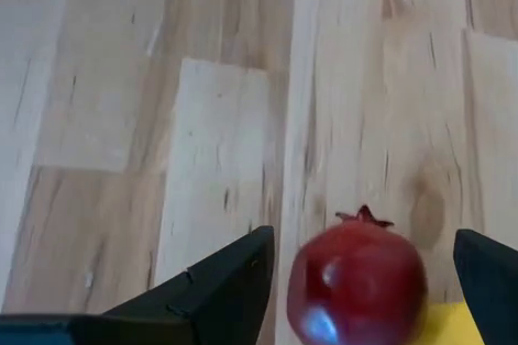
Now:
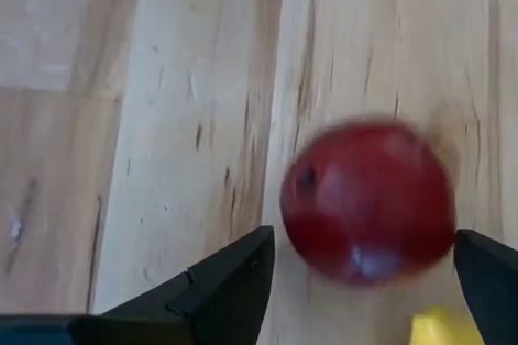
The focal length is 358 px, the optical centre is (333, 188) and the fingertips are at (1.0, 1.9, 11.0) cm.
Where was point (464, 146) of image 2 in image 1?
[448, 191]
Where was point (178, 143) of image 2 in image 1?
[210, 205]
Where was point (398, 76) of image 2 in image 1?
[387, 135]
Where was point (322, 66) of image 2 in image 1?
[324, 131]
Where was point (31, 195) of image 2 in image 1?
[100, 253]
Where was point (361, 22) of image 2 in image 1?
[354, 93]
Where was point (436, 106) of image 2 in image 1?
[421, 158]
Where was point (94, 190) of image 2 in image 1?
[146, 247]
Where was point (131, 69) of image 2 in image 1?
[173, 150]
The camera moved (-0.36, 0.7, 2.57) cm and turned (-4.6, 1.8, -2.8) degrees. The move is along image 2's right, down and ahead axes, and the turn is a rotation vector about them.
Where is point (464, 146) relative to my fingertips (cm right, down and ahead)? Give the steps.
Match in image 1: (448, 191)
Lens distortion: small
With the camera's turn undone = (448, 191) rotated by (4.6, -1.8, 2.8) degrees = (436, 168)
Shift in x = 436 - 464 = -28 px
Pixels from centre = 436 - 333 = 103 px
Depth = (focal length × move right - pixels from centre × move ahead) / shift = (358 × (-0.36) - 103 × 2.57) / (-28) = (-128.88 - 264.71) / (-28) = -393.59 / (-28) = 14.1 cm
Right of the camera = (x - centre x) × depth / focal length = (464 - 333) × 14.1 / 358 = 5.2 cm
Down from the camera = (y - centre y) × depth / focal length = (146 - 188) × 14.1 / 358 = -1.7 cm
Offset = (right, down, depth) - fingertips = (5.2, -1.7, 14.1) - (1.0, 1.9, 11.0) = (4.2, -3.6, 3.1) cm
Would closing now pinch that exact spot? no
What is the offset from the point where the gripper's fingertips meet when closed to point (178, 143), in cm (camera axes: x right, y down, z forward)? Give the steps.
Match in image 1: (210, 205)
Lens distortion: small
With the camera's turn undone = (210, 205) rotated by (4.6, -1.8, 2.8) degrees = (197, 170)
Shift in y = 170 - 143 = 27 px
Pixels from centre = 170 - 188 = -18 px
Depth = (focal length × move down - pixels from centre × move ahead) / shift = (358 × 0.7 - (-18) × 2.57) / 27 = (250.6 - (-46.26)) / 27 = 296.86 / 27 = 11.0 cm
Right of the camera = (x - centre x) × depth / focal length = (178 - 333) × 11.0 / 358 = -4.8 cm
Down from the camera = (y - centre y) × depth / focal length = (143 - 188) × 11.0 / 358 = -1.4 cm
Offset = (right, down, depth) - fingertips = (-4.8, -1.4, 11.0) - (1.0, 1.9, 11.0) = (-5.8, -3.3, 0.0) cm
Would closing now pinch that exact spot? no
